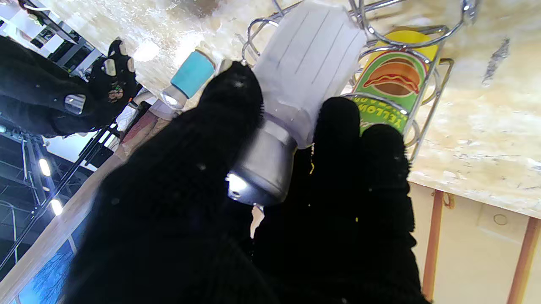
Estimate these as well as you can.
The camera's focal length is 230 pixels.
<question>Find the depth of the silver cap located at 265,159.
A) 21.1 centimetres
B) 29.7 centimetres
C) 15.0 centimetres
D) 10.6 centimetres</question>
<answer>D</answer>
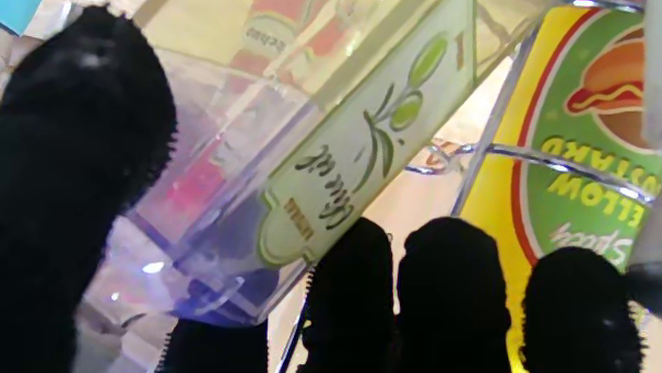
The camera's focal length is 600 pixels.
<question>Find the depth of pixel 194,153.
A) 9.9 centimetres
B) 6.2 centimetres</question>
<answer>A</answer>
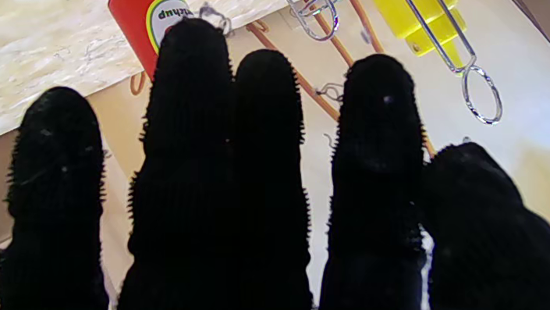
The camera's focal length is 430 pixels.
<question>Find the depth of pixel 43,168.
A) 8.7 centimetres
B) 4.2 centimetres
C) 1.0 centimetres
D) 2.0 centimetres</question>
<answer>A</answer>
